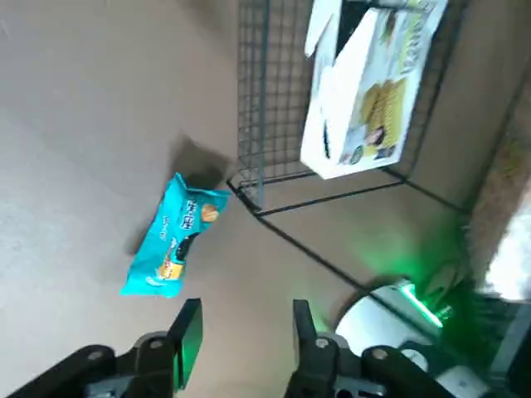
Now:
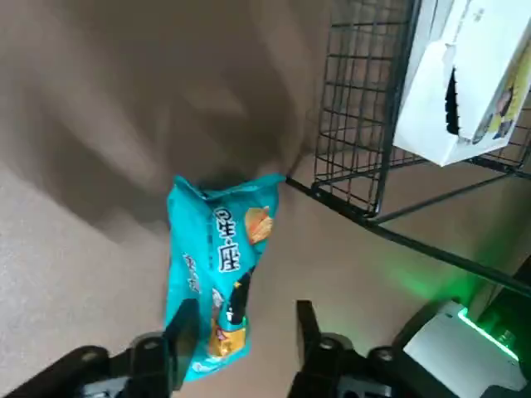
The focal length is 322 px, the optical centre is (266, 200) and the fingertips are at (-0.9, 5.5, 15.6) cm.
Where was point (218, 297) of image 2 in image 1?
[174, 242]
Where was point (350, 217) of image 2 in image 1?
[250, 210]
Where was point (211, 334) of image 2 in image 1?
[163, 263]
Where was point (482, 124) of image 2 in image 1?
[347, 154]
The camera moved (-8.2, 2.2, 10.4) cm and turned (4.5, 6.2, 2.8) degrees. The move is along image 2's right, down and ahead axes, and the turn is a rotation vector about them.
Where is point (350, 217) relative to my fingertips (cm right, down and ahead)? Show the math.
In image 1: (250, 210)
Lens distortion: small
With the camera's turn undone = (250, 210) rotated by (-4.5, -6.2, -2.8) degrees = (216, 237)
Disparity in x = 216 - 350 = -134 px
Pixels from centre = 216 - 266 = -50 px
Depth = (focal length * move right - pixels from centre * move ahead) / disparity = (322 * (-8.2) - (-50) * 10.4) / (-134) = (-2640.4 - (-520)) / (-134) = -2120.4 / (-134) = 15.8 cm
Right of the camera = (x - centre x) * depth / focal length = (350 - 266) * 15.8 / 322 = 4.1 cm
Down from the camera = (y - centre y) * depth / focal length = (217 - 200) * 15.8 / 322 = 0.8 cm
Offset = (right, down, depth) - fingertips = (4.1, 0.8, 15.8) - (-0.9, 5.5, 15.6) = (5.0, -4.7, 0.2) cm
Would closing now pinch that exact spot? no
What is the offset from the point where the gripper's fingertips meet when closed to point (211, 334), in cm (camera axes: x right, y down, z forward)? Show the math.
In image 1: (163, 263)
Lens distortion: small
With the camera's turn undone = (163, 263) rotated by (-4.5, -6.2, -2.8) degrees = (125, 299)
Disparity in x = 125 - 211 = -86 px
Pixels from centre = 125 - 266 = -141 px
Depth = (focal length * move right - pixels from centre * move ahead) / disparity = (322 * (-8.2) - (-141) * 10.4) / (-86) = (-2640.4 - (-1466.4)) / (-86) = -1174 / (-86) = 13.7 cm
Right of the camera = (x - centre x) * depth / focal length = (211 - 266) * 13.7 / 322 = -2.3 cm
Down from the camera = (y - centre y) * depth / focal length = (334 - 200) * 13.7 / 322 = 5.7 cm
Offset = (right, down, depth) - fingertips = (-2.3, 5.7, 13.7) - (-0.9, 5.5, 15.6) = (-1.4, 0.2, -1.9) cm
Would closing now pinch that exact spot? yes
